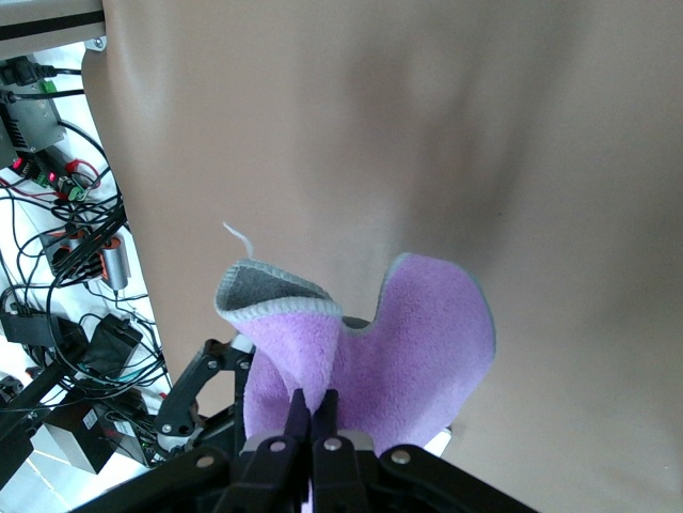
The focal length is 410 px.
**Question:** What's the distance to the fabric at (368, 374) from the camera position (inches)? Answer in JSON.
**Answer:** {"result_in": 6.7}

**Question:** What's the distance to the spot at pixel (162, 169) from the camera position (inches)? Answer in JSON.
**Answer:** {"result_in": 20.0}

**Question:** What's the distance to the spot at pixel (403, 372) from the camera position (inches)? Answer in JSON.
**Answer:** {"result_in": 6.7}

